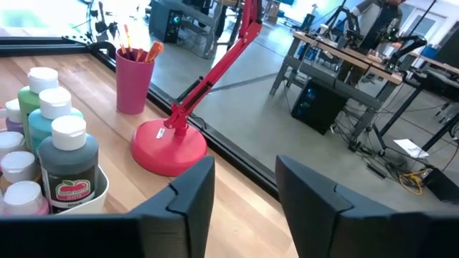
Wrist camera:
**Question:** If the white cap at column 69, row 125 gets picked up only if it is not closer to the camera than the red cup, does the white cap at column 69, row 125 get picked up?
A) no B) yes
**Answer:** A) no

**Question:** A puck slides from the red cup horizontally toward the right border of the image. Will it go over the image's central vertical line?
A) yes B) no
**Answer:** A) yes

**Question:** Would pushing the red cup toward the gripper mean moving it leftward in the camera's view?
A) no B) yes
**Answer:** A) no

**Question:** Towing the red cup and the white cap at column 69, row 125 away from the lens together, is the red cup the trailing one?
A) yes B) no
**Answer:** B) no

